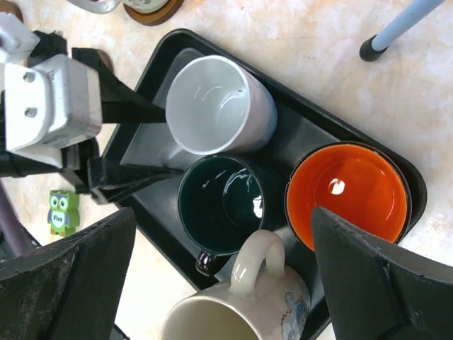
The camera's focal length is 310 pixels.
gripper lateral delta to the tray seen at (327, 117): right by 0.094 meters
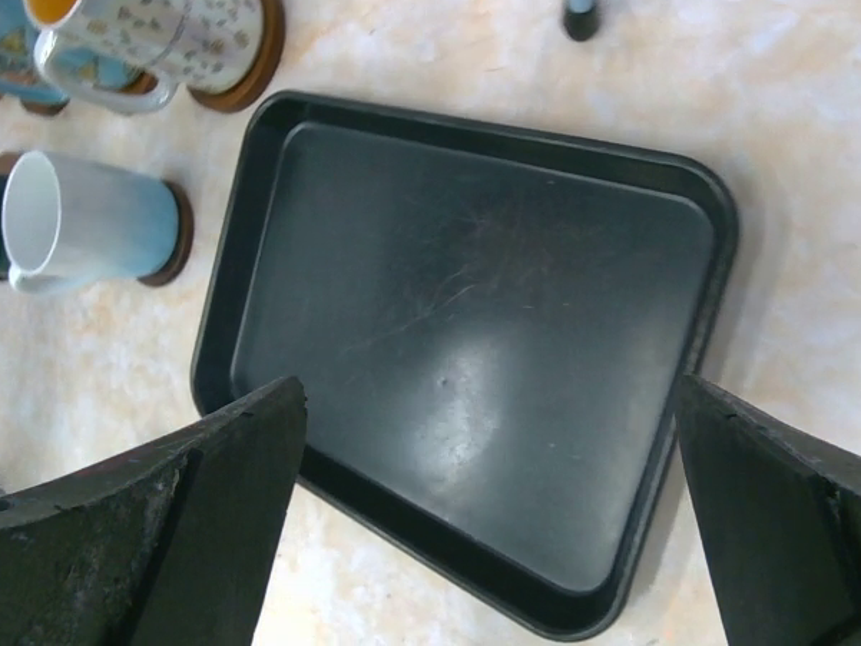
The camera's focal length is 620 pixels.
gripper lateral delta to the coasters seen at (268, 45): left by 0.168 meters
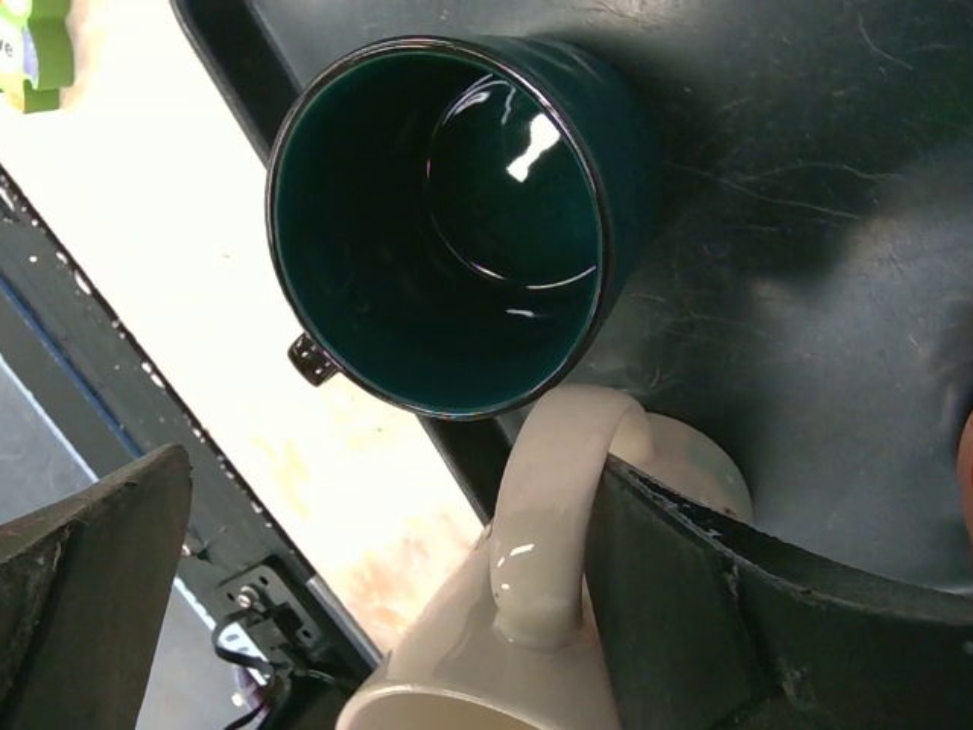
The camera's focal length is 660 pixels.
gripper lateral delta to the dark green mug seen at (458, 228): right by 0.026 meters
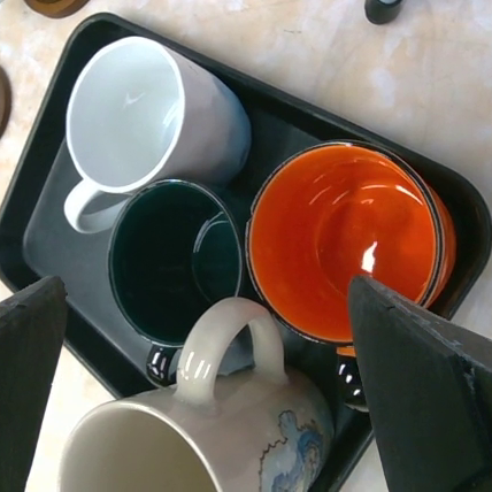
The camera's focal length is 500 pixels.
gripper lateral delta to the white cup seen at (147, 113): left by 0.043 meters
